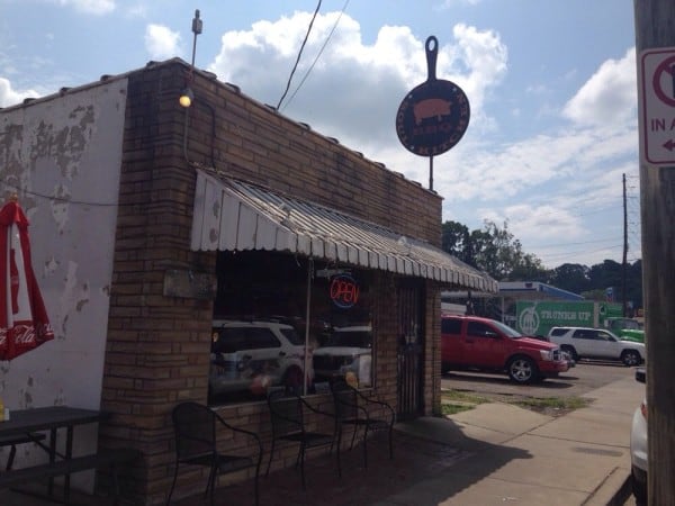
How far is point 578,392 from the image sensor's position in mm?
15930

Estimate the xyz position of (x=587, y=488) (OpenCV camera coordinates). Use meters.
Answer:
(2.61, 2.46, 6.89)

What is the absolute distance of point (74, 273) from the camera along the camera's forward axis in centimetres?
606

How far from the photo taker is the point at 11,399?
249 inches

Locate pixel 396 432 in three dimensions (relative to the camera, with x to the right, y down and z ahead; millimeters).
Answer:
(811, 2463, 9062)

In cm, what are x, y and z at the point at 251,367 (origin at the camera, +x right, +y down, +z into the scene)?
(-88, 117, 677)

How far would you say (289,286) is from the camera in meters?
7.29

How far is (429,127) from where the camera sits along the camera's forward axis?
11.1 metres

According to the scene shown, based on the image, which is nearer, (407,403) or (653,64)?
(653,64)

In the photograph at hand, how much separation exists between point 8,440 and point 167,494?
143cm

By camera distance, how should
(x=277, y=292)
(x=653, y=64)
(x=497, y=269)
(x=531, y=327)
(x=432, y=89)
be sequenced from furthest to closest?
1. (x=497, y=269)
2. (x=531, y=327)
3. (x=432, y=89)
4. (x=277, y=292)
5. (x=653, y=64)

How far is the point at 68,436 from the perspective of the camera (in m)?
5.54

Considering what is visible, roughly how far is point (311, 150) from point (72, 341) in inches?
132

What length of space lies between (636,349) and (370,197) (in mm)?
20350

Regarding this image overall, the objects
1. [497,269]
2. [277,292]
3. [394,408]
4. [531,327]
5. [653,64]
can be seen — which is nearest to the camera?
[653,64]

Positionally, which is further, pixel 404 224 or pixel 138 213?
pixel 404 224

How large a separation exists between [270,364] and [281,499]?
60.3 inches

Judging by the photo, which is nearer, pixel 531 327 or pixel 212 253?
pixel 212 253

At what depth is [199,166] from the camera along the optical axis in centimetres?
593

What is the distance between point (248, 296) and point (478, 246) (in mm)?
70395

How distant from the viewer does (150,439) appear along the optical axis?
5402mm

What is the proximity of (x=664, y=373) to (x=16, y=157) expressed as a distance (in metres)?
6.24

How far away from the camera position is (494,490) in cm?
662
